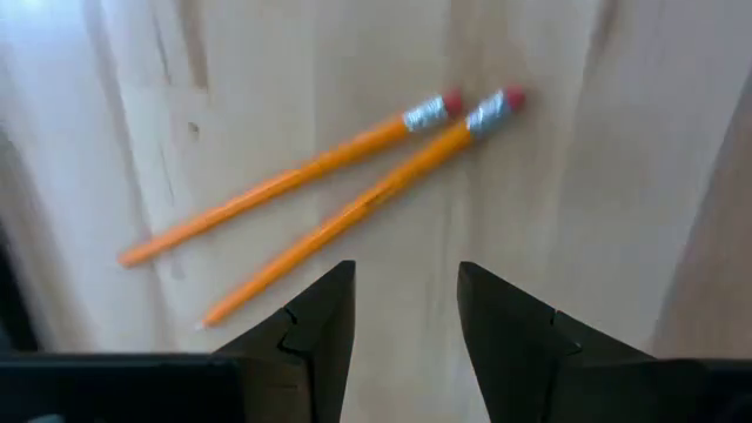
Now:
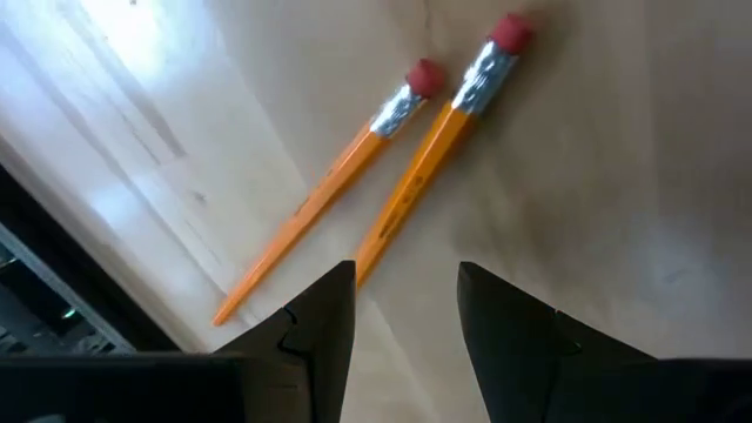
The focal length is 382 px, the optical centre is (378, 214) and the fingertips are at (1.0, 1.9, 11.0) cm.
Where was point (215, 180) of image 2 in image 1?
[226, 122]
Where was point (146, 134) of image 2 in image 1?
[173, 50]
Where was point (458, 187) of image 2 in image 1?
[434, 186]
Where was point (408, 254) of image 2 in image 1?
[368, 232]
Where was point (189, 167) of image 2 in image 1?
[205, 101]
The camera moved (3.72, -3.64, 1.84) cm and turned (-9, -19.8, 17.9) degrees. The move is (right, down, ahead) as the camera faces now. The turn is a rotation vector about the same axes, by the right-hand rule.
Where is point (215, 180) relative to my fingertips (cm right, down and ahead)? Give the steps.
Match in image 1: (226, 122)
Lens distortion: small
Corrected for the turn = (226, 122) rotated by (9, 19.8, -17.9) degrees = (332, 97)
Disparity in x = 332 - 215 = 117 px
Pixels from centre = 332 - 378 = -46 px
Depth = (focal length * move right - pixels from centre * move ahead) / disparity = (382 * 3.72 - (-46) * 1.84) / 117 = (1421.04 - (-84.64)) / 117 = 1505.68 / 117 = 12.9 cm
Right of the camera = (x - centre x) * depth / focal length = (215 - 378) * 12.9 / 382 = -5.5 cm
Down from the camera = (y - centre y) * depth / focal length = (180 - 214) * 12.9 / 382 = -1.1 cm
Offset = (right, down, depth) - fingertips = (-5.5, -1.1, 12.9) - (1.0, 1.9, 11.0) = (-6.5, -3.0, 1.9) cm
Between the fingers? no
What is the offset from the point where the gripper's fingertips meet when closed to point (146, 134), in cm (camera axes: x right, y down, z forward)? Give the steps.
Match in image 1: (173, 50)
Lens distortion: small
Corrected for the turn = (173, 50) rotated by (9, 19.8, -17.9) degrees = (267, 51)
Disparity in x = 267 - 146 = 121 px
Pixels from centre = 267 - 378 = -111 px
Depth = (focal length * move right - pixels from centre * move ahead) / disparity = (382 * 3.72 - (-111) * 1.84) / 121 = (1421.04 - (-204.24)) / 121 = 1625.28 / 121 = 13.4 cm
Right of the camera ≈ -8.3 cm
Down from the camera ≈ -2.8 cm
Offset = (right, down, depth) - fingertips = (-8.3, -2.8, 13.4) - (1.0, 1.9, 11.0) = (-9.3, -4.7, 2.4) cm
Between the fingers? no
